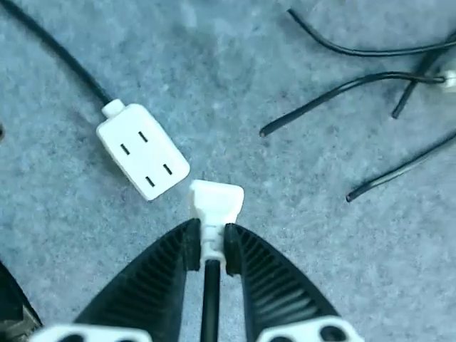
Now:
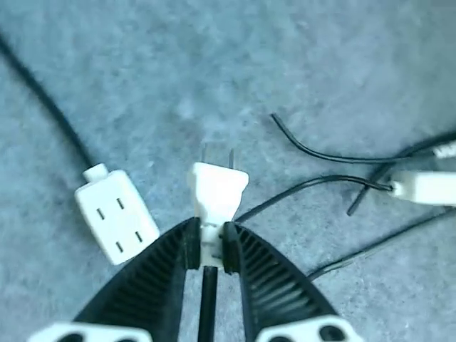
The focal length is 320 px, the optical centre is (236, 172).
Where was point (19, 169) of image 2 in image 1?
[38, 109]
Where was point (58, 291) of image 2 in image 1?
[97, 225]
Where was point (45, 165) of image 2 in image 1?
[62, 101]
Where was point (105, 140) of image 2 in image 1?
[114, 67]
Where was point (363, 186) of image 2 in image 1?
[408, 82]
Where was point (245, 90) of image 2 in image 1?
out of view
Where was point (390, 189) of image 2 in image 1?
[443, 81]
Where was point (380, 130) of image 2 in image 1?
[426, 12]
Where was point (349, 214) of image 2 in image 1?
[395, 117]
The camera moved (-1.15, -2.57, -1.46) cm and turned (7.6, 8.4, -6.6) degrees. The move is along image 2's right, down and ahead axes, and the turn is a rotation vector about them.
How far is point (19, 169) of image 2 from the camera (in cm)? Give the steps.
Same point in image 1: (38, 109)
Lens distortion: small
Corrected for the turn = (38, 109) rotated by (-7.6, -8.4, 6.6) degrees = (-21, 121)
Shift in y = 121 - 169 = -48 px
Pixels from centre = 121 - 172 = -51 px
Depth = (focal length * move down - pixels from centre * move ahead) / shift = (320 * (-2.57) - (-51) * (-1.46)) / (-48) = (-822.4 - 74.46) / (-48) = -896.86 / (-48) = 18.7 cm
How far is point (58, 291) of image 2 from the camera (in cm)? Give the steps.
Same point in image 1: (97, 225)
Lens distortion: small
Corrected for the turn = (97, 225) rotated by (-7.6, -8.4, 6.6) degrees = (23, 255)
Shift in y = 255 - 291 = -36 px
Pixels from centre = 255 - 172 = 83 px
Depth = (focal length * move down - pixels from centre * move ahead) / shift = (320 * (-2.57) - 83 * (-1.46)) / (-36) = (-822.4 - (-121.18)) / (-36) = -701.22 / (-36) = 19.5 cm
